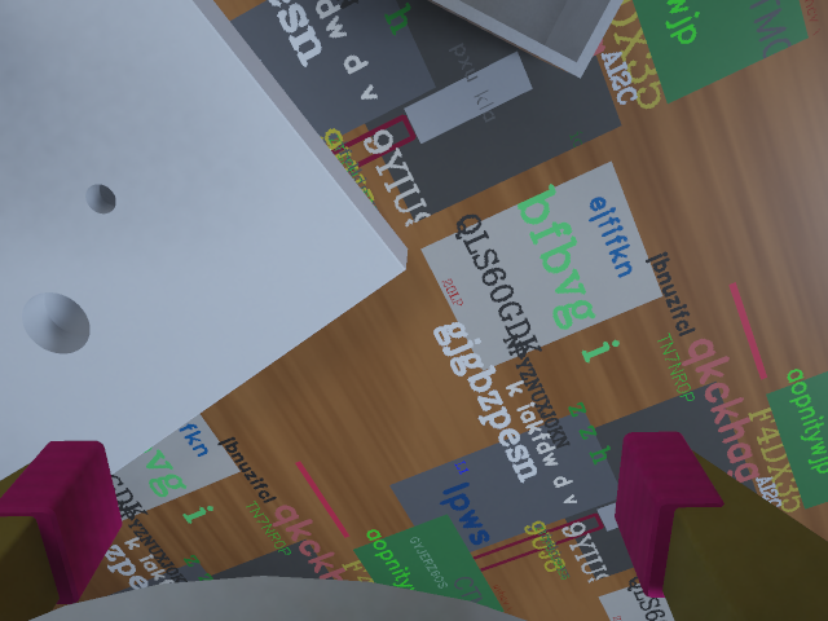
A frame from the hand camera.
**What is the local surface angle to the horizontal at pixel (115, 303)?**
approximately 0°

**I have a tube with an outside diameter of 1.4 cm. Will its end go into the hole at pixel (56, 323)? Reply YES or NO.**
YES

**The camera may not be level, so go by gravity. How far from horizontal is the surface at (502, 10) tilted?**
approximately 0°

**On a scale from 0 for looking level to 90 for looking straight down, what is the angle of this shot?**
approximately 67°

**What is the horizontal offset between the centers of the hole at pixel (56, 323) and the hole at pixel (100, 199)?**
approximately 4.2 cm

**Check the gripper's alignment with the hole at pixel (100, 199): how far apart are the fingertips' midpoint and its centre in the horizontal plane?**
approximately 8.2 cm

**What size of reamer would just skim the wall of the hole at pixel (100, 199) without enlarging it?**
approximately 0.8 cm

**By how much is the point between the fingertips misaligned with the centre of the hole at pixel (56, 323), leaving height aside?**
approximately 10.1 cm

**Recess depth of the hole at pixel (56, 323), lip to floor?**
approximately 1.3 cm

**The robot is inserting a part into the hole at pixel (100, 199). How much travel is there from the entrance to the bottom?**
approximately 0.9 cm

